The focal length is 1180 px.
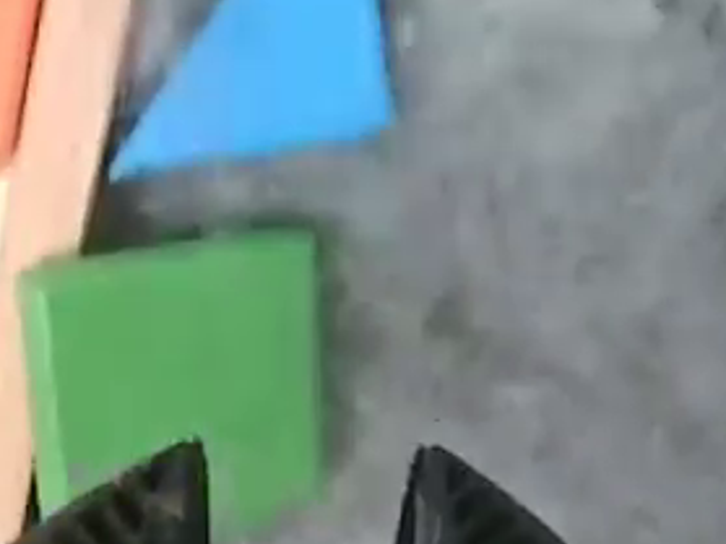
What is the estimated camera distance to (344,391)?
0.152m

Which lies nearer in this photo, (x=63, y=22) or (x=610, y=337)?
(x=63, y=22)

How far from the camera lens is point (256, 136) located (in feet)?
0.440

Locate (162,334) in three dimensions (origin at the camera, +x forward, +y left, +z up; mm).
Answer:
(136, 23, -7)

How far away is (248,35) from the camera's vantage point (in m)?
0.131

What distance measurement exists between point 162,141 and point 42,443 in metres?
0.038

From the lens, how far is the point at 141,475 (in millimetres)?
112

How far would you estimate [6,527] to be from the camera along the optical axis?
0.139 metres

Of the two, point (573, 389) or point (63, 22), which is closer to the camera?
point (63, 22)

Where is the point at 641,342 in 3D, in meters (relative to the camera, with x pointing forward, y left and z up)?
(0.156, -0.036, -0.009)

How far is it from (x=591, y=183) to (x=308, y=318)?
0.039m

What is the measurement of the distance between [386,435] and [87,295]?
4.5cm

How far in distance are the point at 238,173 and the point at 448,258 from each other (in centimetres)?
2.9

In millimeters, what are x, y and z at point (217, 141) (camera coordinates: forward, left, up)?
(134, 17, 15)

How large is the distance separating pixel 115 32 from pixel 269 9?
17 millimetres

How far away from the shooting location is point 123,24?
0.421 feet

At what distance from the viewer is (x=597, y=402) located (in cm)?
15.7

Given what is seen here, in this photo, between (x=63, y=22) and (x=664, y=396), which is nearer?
(x=63, y=22)

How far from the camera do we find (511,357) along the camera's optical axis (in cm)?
15.3

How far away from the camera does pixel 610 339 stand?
15.5cm

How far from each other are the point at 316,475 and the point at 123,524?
0.041m
